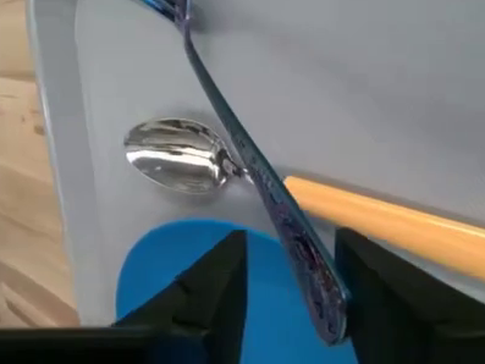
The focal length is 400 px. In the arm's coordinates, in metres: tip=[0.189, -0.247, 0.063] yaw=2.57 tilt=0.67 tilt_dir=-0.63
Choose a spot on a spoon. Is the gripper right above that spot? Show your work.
Spoon: pixel (324, 207)
Going straight down, the gripper lands at: (391, 178)
Offset right in the image: about -0.023 m
Offset up in the image: about -0.015 m
Image right, in the arm's axes = (cos(yaw), sin(yaw)) = (cos(2.57), sin(2.57)) = (-0.841, 0.541)
Image up, in the arm's axes = (-sin(yaw), cos(yaw)) = (-0.541, -0.841)
Move = offset right * image right + offset up * image up = -0.023 * (-0.841, 0.541) + (-0.015) * (-0.541, -0.841) = (0.027, 0.000) m
New position = tip + move = (0.189, -0.247) + (0.027, 0.000) = (0.216, -0.247) m
Length of the move = sqrt(0.027^2 + 0.000^2) = 0.027 m
Lined up (within 0.02 m)? 0.027 >= 0.02, so no
